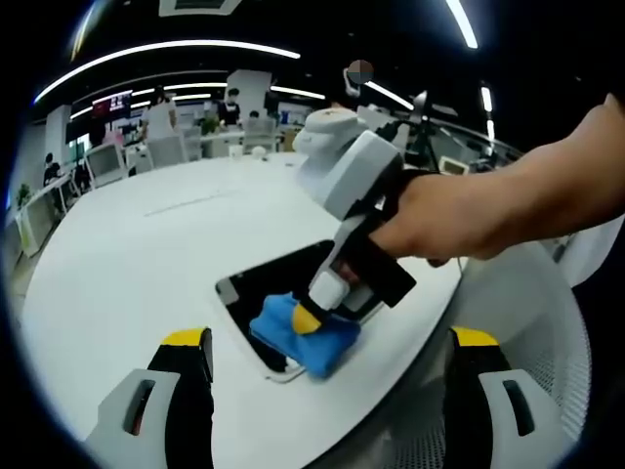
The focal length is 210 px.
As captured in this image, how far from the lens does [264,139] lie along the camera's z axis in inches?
112.73

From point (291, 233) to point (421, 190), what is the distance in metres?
0.32

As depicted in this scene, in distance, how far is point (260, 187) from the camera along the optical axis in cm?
63.1

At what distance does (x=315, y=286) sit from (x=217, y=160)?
1.11m

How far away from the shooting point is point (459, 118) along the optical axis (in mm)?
3392

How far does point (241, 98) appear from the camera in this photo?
4.26 meters

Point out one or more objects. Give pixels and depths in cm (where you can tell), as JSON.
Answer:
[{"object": "mirror", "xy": [264, 285]}, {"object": "white round table", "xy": [137, 244]}, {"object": "blue cleaning cloth", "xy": [283, 332], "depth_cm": 19.5}, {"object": "white mesh chair", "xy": [532, 303]}]

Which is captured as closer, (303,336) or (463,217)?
(463,217)

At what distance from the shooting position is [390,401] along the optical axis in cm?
15.3

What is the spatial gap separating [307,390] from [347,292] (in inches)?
4.61

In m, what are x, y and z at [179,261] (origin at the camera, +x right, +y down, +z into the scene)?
(-0.240, 0.038, 0.283)

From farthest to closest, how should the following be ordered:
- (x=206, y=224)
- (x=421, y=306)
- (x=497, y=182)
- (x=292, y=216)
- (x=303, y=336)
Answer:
1. (x=292, y=216)
2. (x=206, y=224)
3. (x=421, y=306)
4. (x=303, y=336)
5. (x=497, y=182)

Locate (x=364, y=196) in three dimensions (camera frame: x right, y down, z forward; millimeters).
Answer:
(26, -26, 125)

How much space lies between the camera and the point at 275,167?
893mm

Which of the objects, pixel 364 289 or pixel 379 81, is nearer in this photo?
pixel 364 289

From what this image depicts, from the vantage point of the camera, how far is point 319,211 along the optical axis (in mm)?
516

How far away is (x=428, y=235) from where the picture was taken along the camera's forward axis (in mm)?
109

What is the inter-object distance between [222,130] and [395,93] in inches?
152.16
